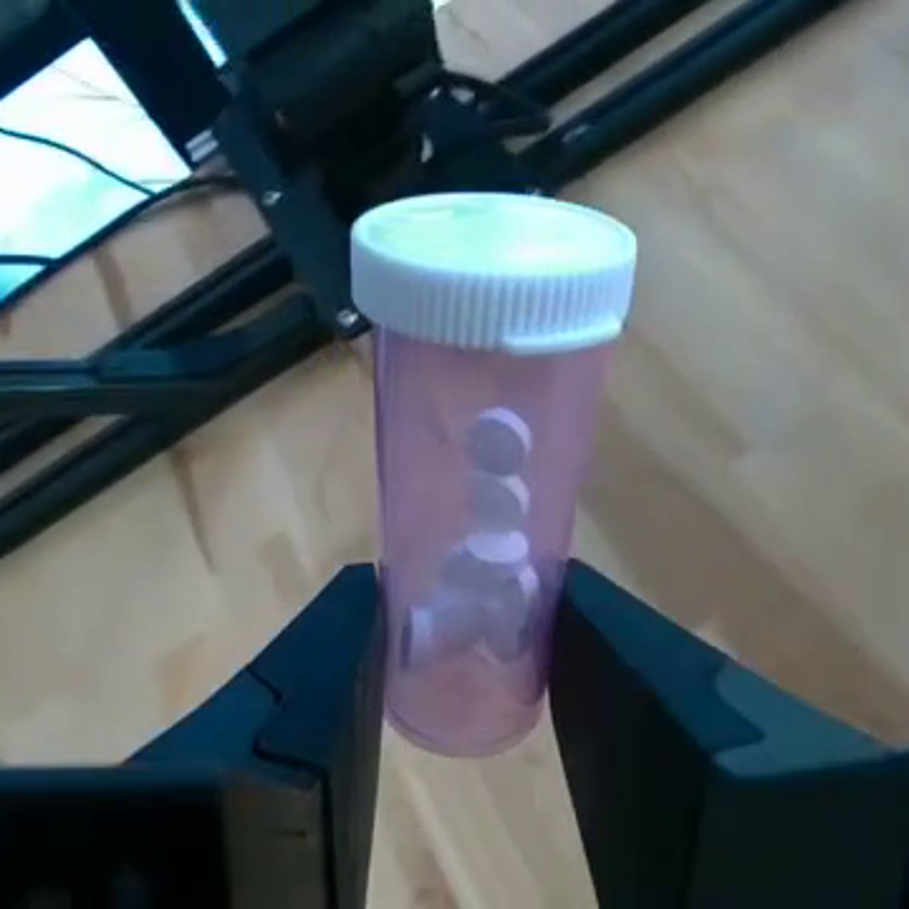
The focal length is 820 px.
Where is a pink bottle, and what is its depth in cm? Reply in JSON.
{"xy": [488, 273], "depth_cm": 7.3}
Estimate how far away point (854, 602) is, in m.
0.293
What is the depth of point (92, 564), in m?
0.420
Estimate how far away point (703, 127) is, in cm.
41.1
